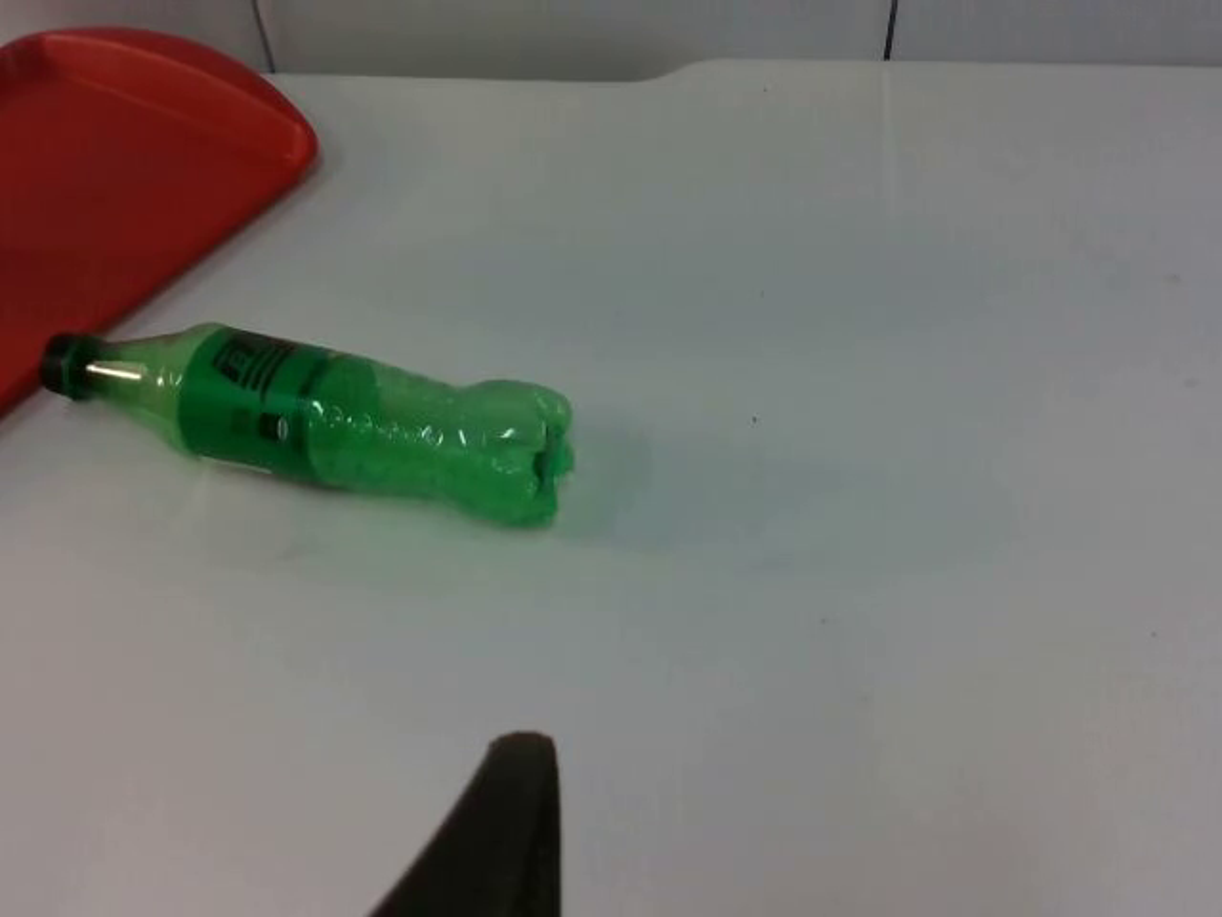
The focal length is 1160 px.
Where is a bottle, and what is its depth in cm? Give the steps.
Position in the image: (302, 411)
Endpoints: (42, 359), (572, 465)
Apparent size = √((572 - 42)² + (465 - 359)²) = 540 px
Real size ≈ 23.8 cm
Distance = focal length × real size / apparent size = 1160 × 23.8 / 540 = 51.1 cm
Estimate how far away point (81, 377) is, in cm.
51.2
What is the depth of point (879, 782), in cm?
41.1
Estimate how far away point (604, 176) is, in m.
0.66
